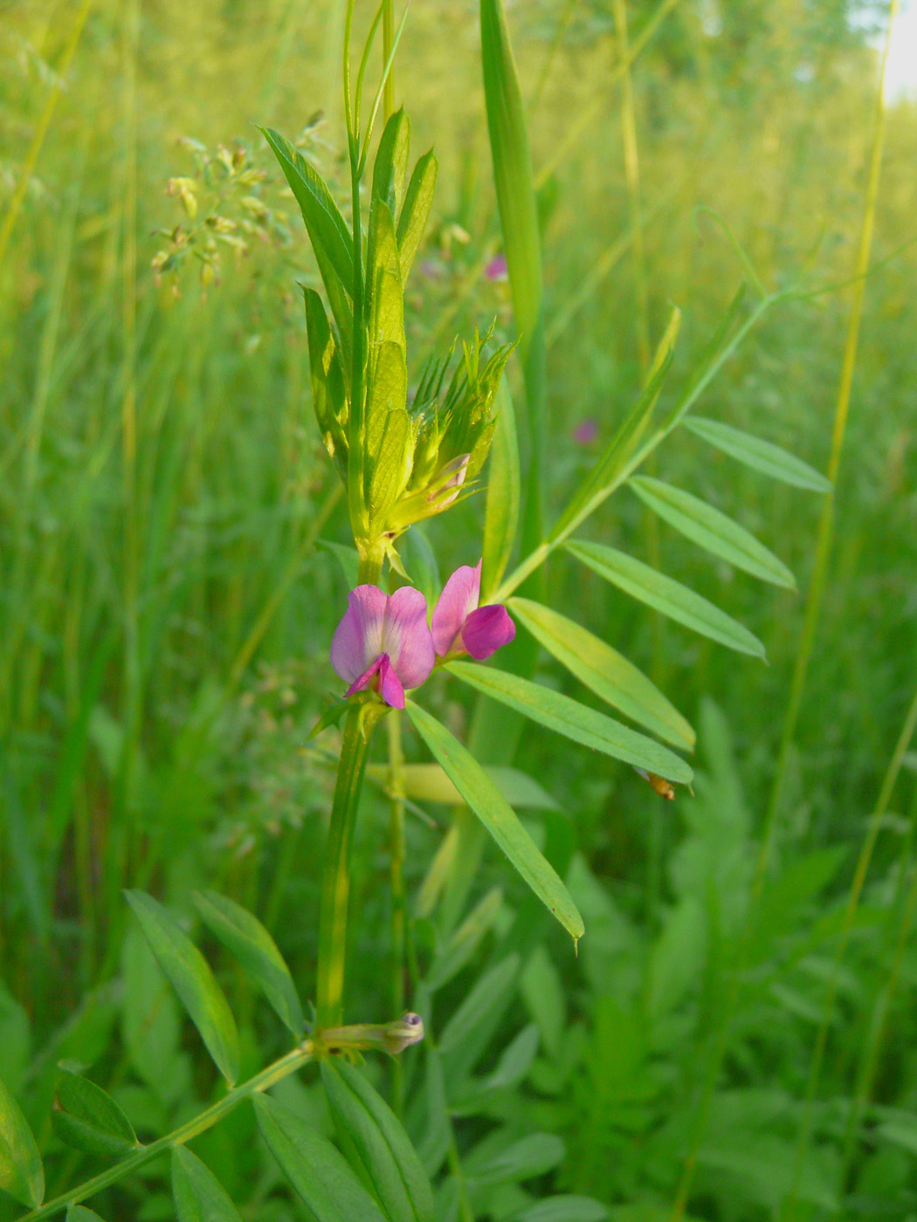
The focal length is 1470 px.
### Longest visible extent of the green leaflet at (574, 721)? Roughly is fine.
30 mm

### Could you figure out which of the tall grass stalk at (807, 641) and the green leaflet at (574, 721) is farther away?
the tall grass stalk

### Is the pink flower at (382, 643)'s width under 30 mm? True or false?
true

